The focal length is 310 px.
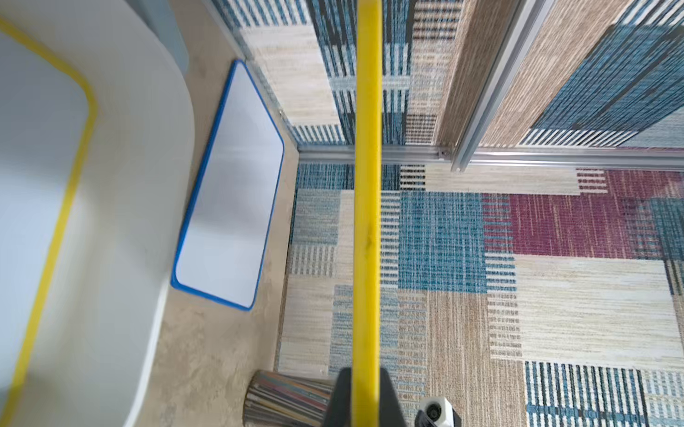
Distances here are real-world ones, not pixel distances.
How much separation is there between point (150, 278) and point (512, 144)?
2.349 feet

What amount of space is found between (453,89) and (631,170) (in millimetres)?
502

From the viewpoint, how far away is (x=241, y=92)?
440 mm

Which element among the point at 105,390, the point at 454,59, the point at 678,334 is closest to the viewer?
the point at 105,390

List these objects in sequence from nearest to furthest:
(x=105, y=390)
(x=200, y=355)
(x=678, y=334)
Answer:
1. (x=105, y=390)
2. (x=200, y=355)
3. (x=678, y=334)

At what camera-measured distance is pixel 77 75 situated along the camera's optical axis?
229mm

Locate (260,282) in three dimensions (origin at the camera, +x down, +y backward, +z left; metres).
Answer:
(0.106, -0.536, 0.132)

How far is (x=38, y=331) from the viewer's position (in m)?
0.213

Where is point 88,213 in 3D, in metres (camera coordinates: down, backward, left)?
(0.000, -0.241, 0.179)

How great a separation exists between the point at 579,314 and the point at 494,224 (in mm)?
240

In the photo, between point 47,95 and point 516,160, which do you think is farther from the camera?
point 516,160

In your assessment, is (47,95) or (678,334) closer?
(47,95)

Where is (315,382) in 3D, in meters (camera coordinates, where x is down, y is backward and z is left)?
(0.265, -0.537, 0.041)

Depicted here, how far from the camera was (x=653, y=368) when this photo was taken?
22.32 inches

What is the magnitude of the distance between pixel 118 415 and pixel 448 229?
64.0 cm

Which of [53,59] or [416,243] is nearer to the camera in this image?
[53,59]

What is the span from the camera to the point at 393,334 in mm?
673

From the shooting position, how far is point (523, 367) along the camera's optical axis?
0.610 metres

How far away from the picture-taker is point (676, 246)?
0.610m

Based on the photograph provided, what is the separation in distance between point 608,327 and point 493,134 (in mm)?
442

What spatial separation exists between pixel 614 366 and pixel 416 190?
1.706 feet

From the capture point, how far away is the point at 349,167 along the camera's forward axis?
2.582 feet

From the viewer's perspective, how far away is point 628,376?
0.571 metres
